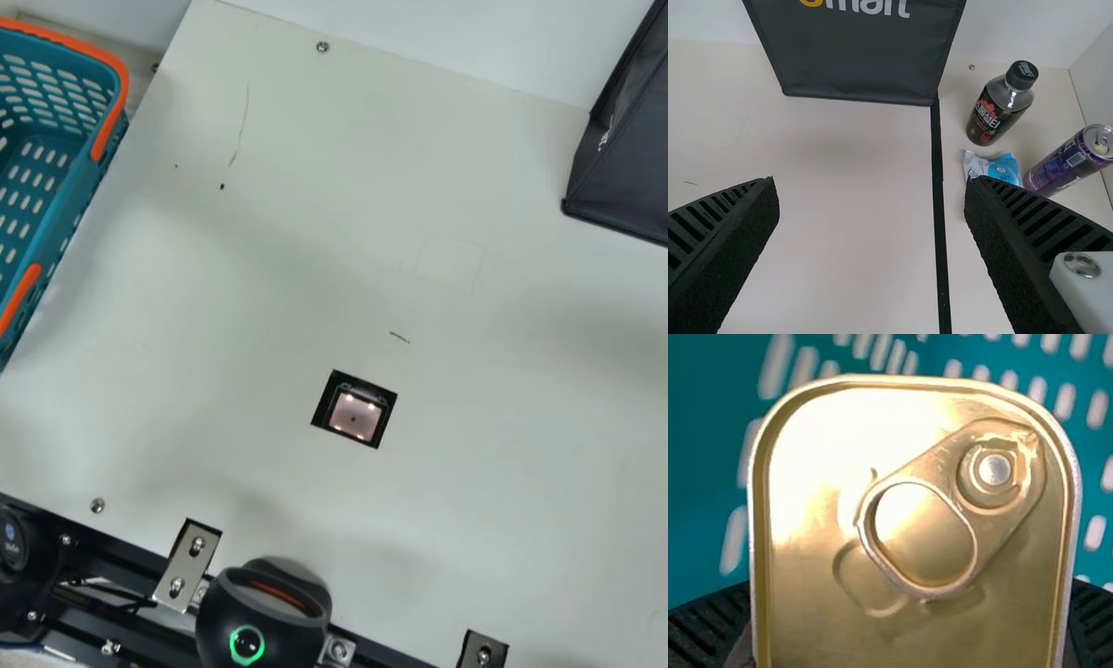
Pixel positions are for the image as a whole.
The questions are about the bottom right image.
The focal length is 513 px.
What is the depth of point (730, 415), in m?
0.174
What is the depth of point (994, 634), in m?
0.093
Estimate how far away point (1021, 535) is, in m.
0.090
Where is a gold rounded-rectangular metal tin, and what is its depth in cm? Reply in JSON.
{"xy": [909, 638], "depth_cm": 9.5}
